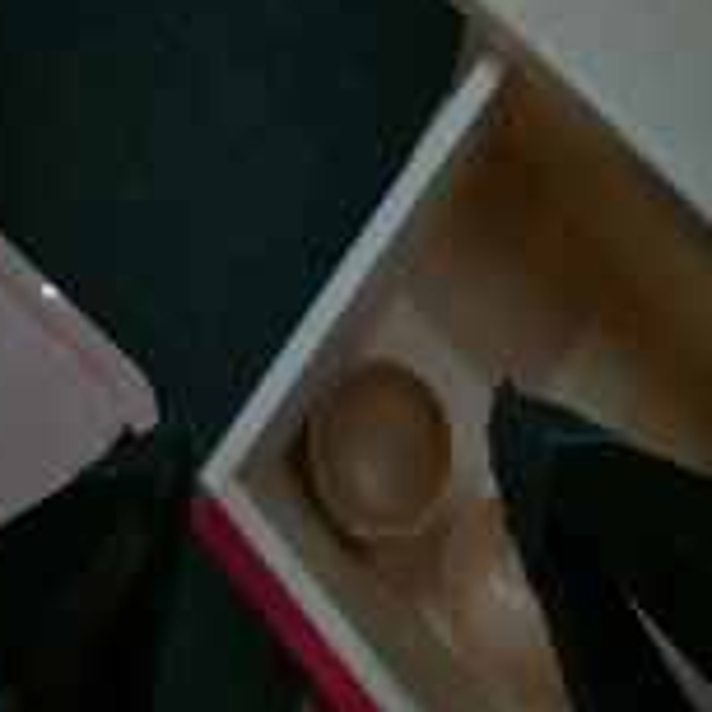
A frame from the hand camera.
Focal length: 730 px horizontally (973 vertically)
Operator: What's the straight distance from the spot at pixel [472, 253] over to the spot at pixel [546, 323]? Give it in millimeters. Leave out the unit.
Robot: 30
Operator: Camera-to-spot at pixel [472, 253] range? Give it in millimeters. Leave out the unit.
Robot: 254
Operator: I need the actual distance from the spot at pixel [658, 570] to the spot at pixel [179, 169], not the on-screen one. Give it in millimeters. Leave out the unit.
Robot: 207
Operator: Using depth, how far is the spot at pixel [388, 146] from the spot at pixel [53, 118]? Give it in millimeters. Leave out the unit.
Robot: 123
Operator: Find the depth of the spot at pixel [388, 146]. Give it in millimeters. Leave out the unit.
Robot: 259
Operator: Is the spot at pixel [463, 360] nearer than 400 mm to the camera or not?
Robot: Yes.
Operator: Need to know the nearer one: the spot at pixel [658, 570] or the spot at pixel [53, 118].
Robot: spot at pixel [658, 570]
